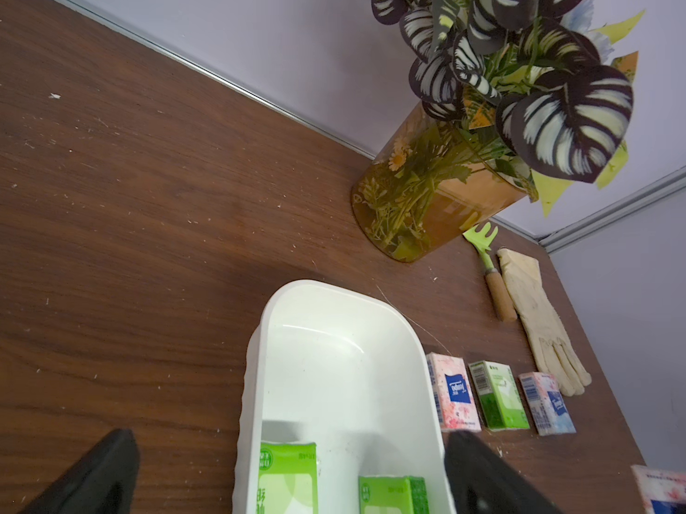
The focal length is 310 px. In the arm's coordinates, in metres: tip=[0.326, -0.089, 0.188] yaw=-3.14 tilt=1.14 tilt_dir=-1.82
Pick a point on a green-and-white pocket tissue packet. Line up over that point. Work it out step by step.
Green-and-white pocket tissue packet: at (286, 482)
Going straight down, the gripper lands at: (178, 468)
Offset right in the image ≈ 0.069 m
Offset up in the image ≈ -0.007 m
Image right, in the arm's axes = (cos(yaw), sin(yaw)) = (cos(-3.14), sin(-3.14)) = (-1.000, -0.002)
Image up, in the arm's axes = (-sin(yaw), cos(yaw)) = (0.002, -1.000)
Move = offset right × image right + offset up × image up = 0.069 × (-1.000, -0.002) + (-0.007) × (0.002, -1.000) = (-0.069, 0.007) m
Target = tip + move = (0.326, -0.089) + (-0.069, 0.007) = (0.257, -0.082) m
Distance to move = √((-0.069)² + 0.007²) = 0.069 m
Lined up before moving (within 0.02 m)? 0.069 ≥ 0.02, so no
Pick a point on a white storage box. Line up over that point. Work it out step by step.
White storage box: at (336, 373)
Going straight down, the gripper lands at: (178, 468)
Offset right in the image ≈ 0.135 m
Offset up in the image ≈ 0.078 m
Image right, in the arm's axes = (cos(yaw), sin(yaw)) = (cos(-3.14), sin(-3.14)) = (-1.000, -0.002)
Image up, in the arm's axes = (-sin(yaw), cos(yaw)) = (0.002, -1.000)
Move = offset right × image right + offset up × image up = 0.135 × (-1.000, -0.002) + 0.078 × (0.002, -1.000) = (-0.135, -0.078) m
Target = tip + move = (0.326, -0.089) + (-0.135, -0.078) = (0.191, -0.167) m
Distance to move = √((-0.135)² + (-0.078)²) = 0.156 m
Lined up before moving (within 0.02 m)? 0.156 ≥ 0.02, so no
